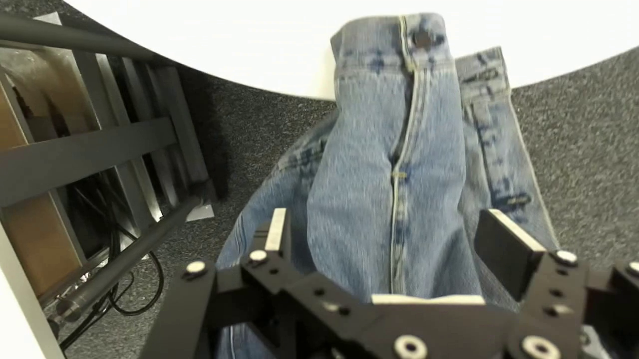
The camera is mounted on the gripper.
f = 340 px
<question>Depth difference? point [178, 219] vs. point [593, 15]. Use a full sentence.</question>
<answer>The distance from the camera to point [178, 219] exceeds that to point [593, 15] by 55.6 cm.</answer>
<question>depth from camera for point [324, 30]
Use a full sentence.</question>
<answer>Point [324, 30] has a depth from the camera of 35.4 cm.</answer>
<question>What is the depth value of point [115, 211]? Use a full sentence.</question>
<answer>The estimated depth of point [115, 211] from the camera is 84.6 cm.</answer>
<question>Let me check the distance from point [178, 219] to point [166, 160]. Use a full sentence.</question>
<answer>Going straight from point [178, 219] to point [166, 160] covers 27.1 cm.</answer>
<question>Point [230, 35] and point [166, 160]: which is further from the camera? Use a full sentence.</question>
<answer>Comparing how far point [230, 35] and point [166, 160] are from the camera, the farther is point [166, 160].</answer>
<question>Report the depth value at point [213, 142]. Use a full sentence.</question>
<answer>Point [213, 142] has a depth from the camera of 113.4 cm.</answer>
<question>Judging from the image, how far is point [115, 211] from point [213, 142]? Use a full sentence.</question>
<answer>The distance separating point [115, 211] and point [213, 142] is roughly 38.7 cm.</answer>
